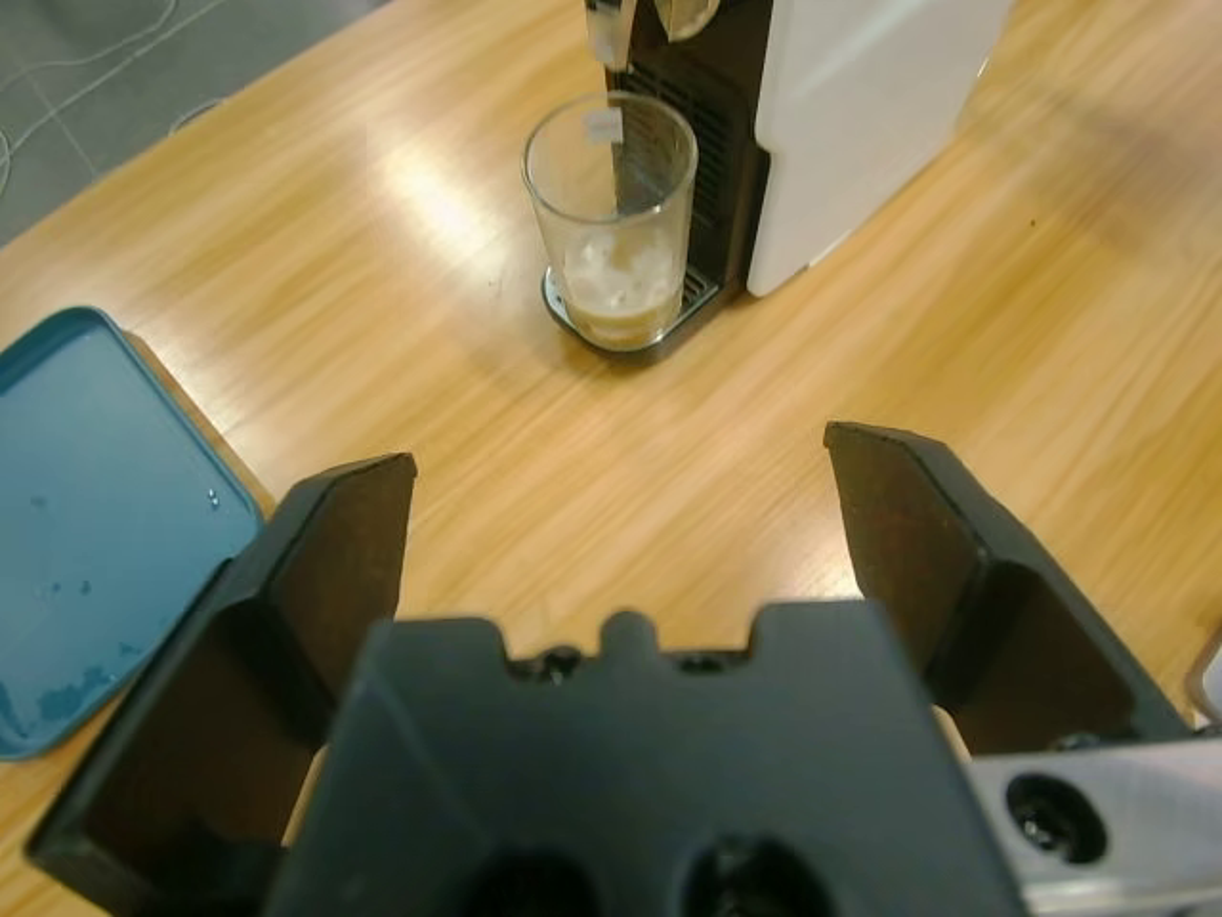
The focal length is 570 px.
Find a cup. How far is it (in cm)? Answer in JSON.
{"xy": [608, 161], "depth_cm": 26.9}
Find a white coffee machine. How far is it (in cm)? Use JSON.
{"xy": [816, 104], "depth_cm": 22.5}
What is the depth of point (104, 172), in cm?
145.9
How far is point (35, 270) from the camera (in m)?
0.372
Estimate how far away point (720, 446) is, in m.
0.301
